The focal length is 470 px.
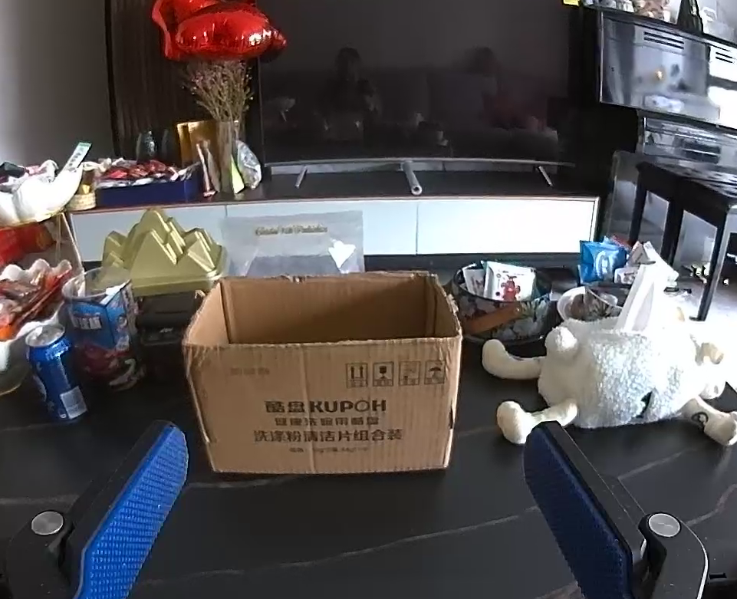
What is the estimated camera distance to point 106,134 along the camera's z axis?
3.29 meters

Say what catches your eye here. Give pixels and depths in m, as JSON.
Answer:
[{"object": "blue can", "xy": [56, 373], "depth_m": 0.455}, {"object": "gold mountain-shaped box", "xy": [160, 253], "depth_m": 0.620}, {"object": "white plush toy", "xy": [616, 369], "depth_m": 0.450}]

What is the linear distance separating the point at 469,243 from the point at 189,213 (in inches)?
38.34

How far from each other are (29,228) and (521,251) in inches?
103.76

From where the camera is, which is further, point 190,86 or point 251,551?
point 190,86

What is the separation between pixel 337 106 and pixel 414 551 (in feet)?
5.27

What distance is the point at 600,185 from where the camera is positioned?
1.56 meters

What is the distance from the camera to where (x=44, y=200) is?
53.8cm

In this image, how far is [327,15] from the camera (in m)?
1.49

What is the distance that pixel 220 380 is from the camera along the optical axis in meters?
0.38

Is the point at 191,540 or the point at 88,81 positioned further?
the point at 88,81

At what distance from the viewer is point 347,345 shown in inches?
14.59

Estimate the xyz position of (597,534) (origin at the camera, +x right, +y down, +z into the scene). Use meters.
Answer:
(0.045, 0.047, 0.077)

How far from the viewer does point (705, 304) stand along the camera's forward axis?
1.48 m

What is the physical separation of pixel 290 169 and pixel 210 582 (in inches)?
64.98

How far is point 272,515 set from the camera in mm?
395

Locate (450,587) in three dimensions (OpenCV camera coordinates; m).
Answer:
(0.067, 0.230, 0.325)

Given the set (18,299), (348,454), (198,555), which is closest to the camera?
(198,555)
